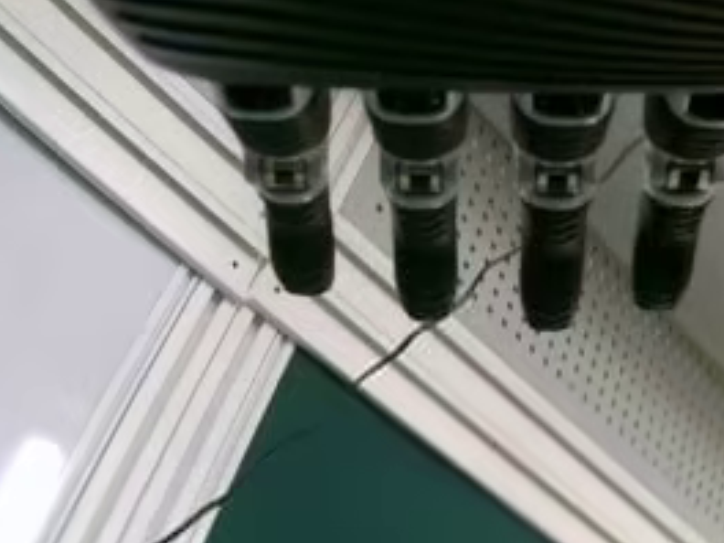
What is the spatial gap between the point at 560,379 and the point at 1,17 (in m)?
0.63

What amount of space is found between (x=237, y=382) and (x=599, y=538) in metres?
0.43

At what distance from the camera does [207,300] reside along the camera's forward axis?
0.81m

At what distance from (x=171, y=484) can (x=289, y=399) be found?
0.432 ft

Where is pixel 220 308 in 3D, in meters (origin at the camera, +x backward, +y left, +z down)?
(-0.813, 0.106, 0.028)

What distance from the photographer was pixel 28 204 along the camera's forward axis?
0.74 metres

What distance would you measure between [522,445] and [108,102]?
0.49 m

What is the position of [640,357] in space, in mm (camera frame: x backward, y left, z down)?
(-1171, -309, 97)

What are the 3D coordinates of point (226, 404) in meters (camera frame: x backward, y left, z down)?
(-0.785, 0.100, 0.097)

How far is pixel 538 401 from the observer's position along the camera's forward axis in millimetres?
1027

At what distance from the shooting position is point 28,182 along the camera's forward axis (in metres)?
0.74

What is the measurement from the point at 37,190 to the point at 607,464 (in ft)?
2.07

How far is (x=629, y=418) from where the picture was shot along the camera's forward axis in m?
1.12

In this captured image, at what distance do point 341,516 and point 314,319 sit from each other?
16.0 cm

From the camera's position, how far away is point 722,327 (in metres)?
1.24

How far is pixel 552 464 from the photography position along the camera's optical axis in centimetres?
101.2

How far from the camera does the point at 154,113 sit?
815 millimetres

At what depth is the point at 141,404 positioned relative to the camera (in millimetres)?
738
